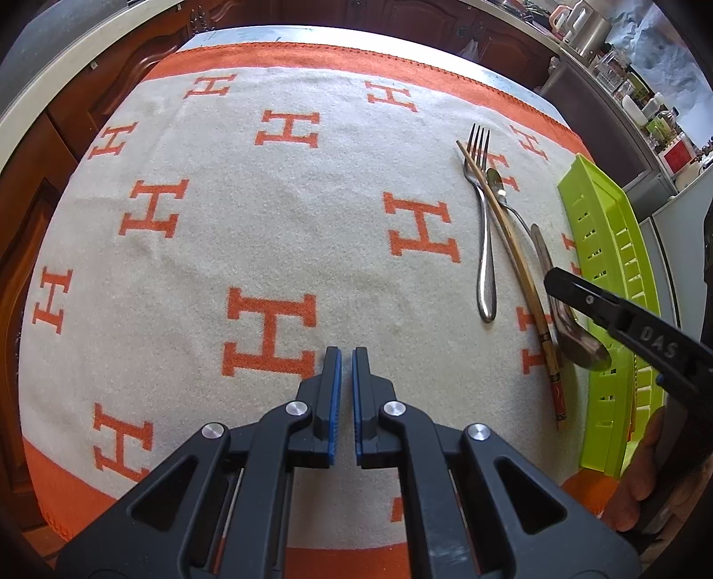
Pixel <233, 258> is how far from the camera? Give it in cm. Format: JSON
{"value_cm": 13.8}
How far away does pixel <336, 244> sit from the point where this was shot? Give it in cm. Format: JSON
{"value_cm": 15.1}
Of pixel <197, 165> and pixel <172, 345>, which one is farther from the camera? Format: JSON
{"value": "pixel <197, 165>"}
